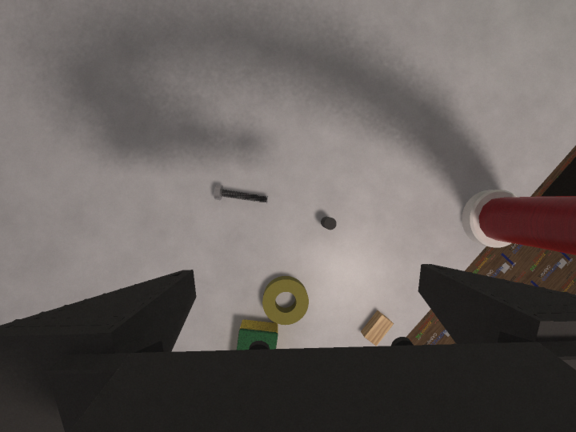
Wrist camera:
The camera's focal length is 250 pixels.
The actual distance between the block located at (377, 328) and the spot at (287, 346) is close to 14.3 centimeters.
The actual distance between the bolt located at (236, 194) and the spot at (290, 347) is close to 25.5 centimeters.
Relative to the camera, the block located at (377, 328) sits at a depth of 39.0 centimeters.
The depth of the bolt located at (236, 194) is 37.3 centimeters.
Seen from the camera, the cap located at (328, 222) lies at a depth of 36.8 centimeters.
